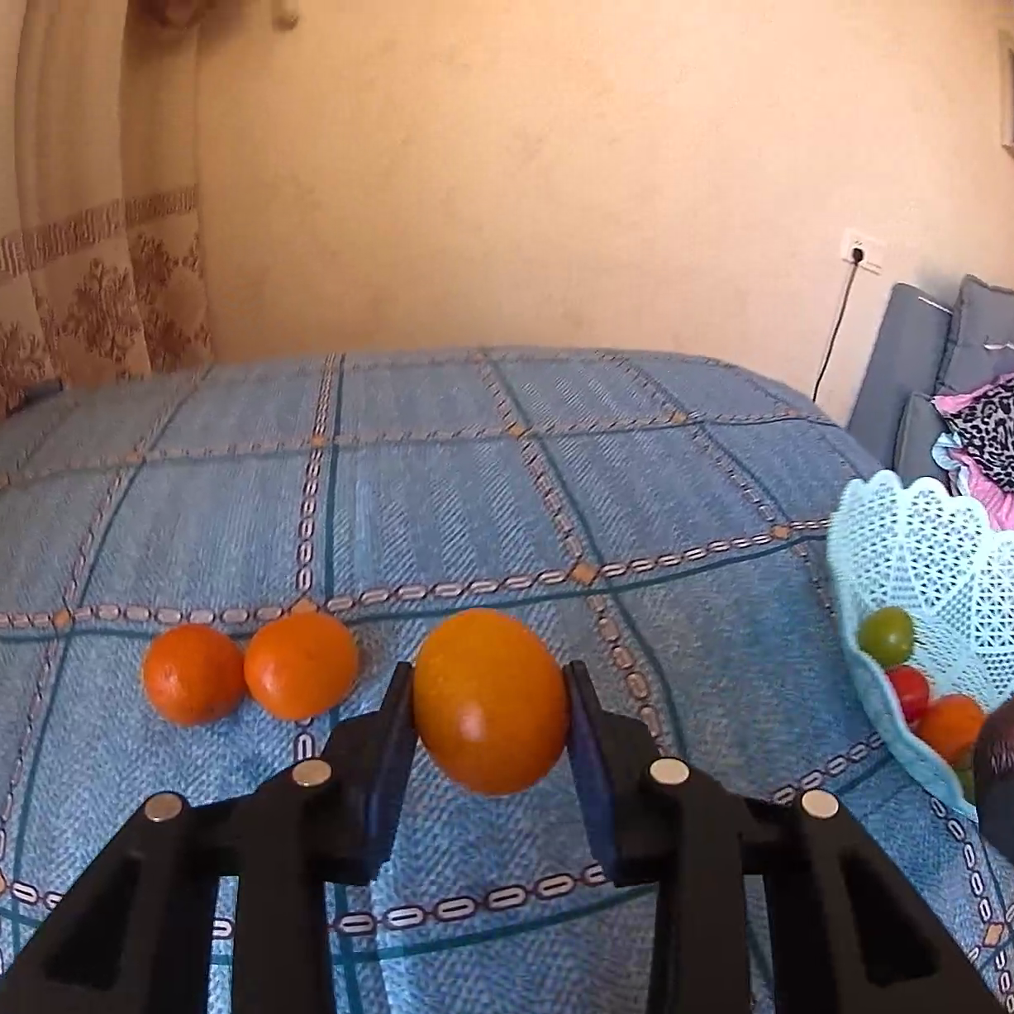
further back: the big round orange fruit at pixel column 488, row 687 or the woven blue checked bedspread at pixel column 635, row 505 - the woven blue checked bedspread
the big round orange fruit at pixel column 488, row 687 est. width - 1.3 in
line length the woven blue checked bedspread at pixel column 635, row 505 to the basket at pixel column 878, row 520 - 5.6 in
